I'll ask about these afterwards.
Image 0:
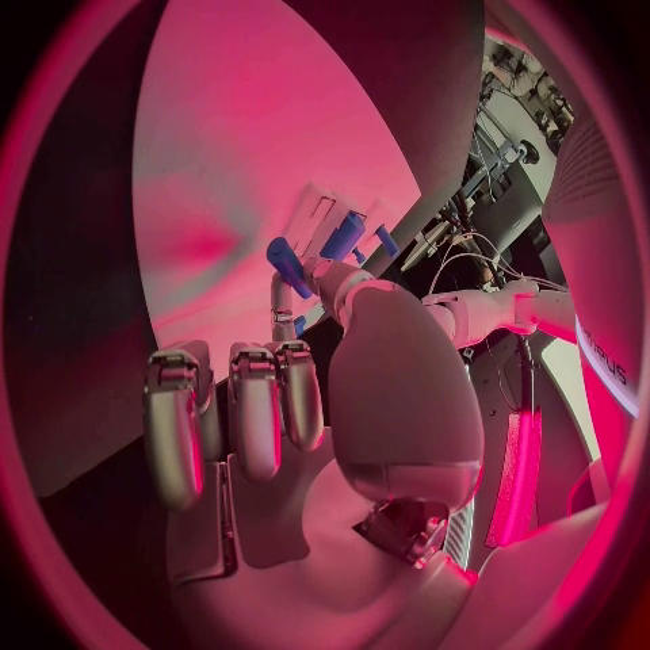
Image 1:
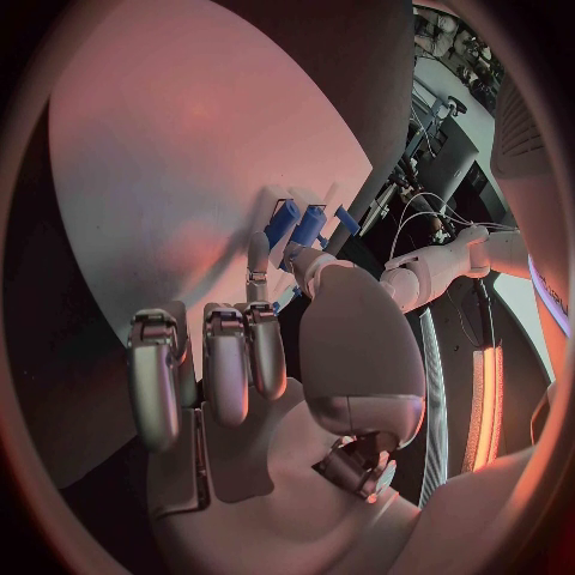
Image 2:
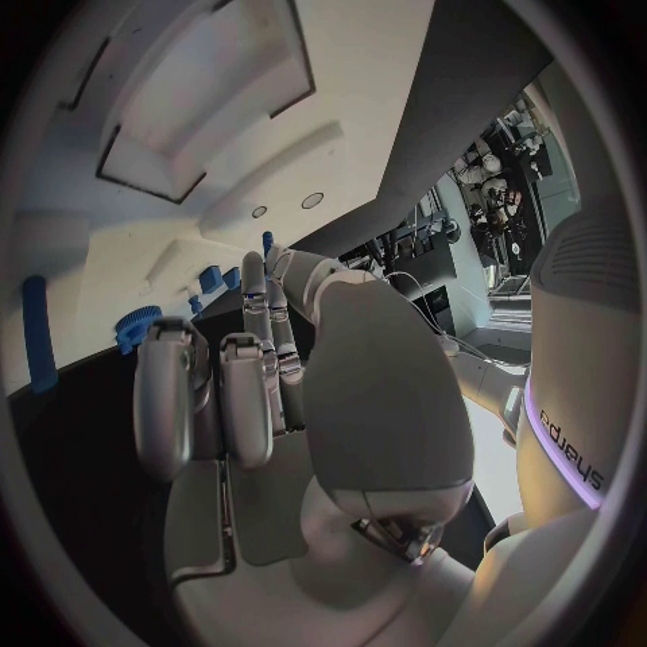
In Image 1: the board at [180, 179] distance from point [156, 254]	3.6 centimetres.
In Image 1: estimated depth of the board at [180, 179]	5.8 centimetres.
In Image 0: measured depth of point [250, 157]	7.7 centimetres.
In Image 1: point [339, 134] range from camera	12.0 centimetres.
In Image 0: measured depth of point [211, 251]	10.6 centimetres.
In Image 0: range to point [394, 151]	14.4 centimetres.
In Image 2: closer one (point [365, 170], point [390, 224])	Point [365, 170].
